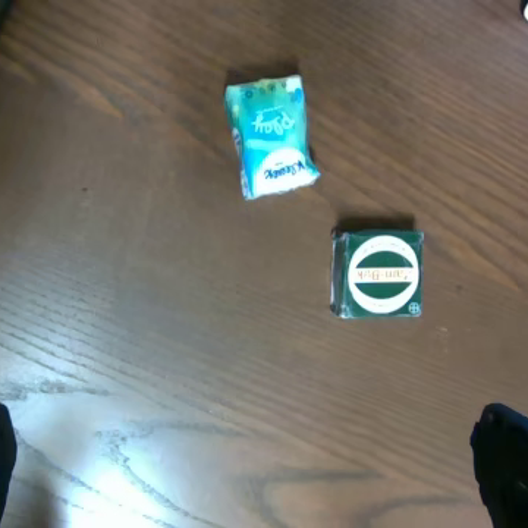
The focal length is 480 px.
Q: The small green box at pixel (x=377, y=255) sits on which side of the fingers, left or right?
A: right
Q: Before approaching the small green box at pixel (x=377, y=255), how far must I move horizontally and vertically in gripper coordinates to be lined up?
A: right 100 mm and down 73 mm
